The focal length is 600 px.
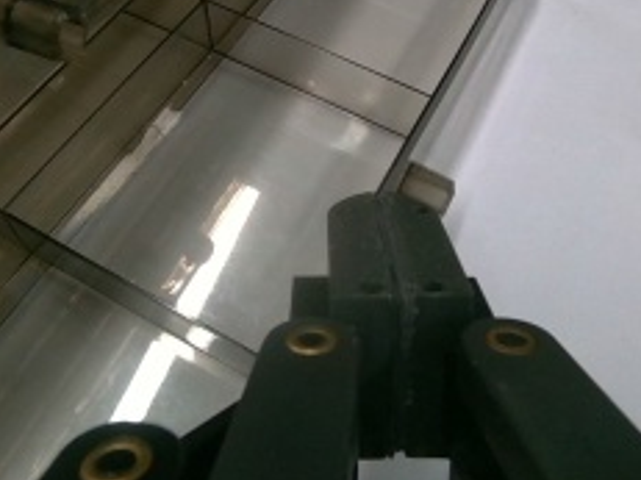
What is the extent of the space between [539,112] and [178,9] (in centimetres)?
10.5

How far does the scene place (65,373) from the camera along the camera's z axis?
0.125 meters

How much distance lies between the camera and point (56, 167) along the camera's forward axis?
0.146 m

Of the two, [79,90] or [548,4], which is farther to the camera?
[548,4]

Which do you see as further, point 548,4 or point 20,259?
point 548,4

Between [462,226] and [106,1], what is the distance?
0.092 meters

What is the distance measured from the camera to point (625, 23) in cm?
18.1

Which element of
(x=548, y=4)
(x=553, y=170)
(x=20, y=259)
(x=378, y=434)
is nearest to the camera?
(x=378, y=434)

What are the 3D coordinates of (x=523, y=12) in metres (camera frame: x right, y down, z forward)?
(0.062, -0.070, 0.181)

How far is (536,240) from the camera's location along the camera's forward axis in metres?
0.144

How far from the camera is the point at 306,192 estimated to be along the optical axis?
0.148m

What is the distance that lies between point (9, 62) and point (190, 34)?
7.2 cm

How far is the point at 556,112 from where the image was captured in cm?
16.3

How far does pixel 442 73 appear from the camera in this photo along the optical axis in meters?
0.168

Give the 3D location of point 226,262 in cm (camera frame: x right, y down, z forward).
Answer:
(-2.2, 0.5, 13.8)

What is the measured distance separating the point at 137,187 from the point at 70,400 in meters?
0.051

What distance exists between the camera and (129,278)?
13.5cm

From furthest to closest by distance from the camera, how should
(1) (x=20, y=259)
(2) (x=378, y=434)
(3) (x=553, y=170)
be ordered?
(3) (x=553, y=170) > (1) (x=20, y=259) > (2) (x=378, y=434)

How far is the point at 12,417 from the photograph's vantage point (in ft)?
0.397

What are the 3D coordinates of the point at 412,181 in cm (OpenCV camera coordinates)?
(2.0, -1.3, 13.4)

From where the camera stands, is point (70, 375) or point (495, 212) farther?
point (495, 212)

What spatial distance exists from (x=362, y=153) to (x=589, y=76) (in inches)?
2.87

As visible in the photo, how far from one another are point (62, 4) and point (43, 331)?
68mm
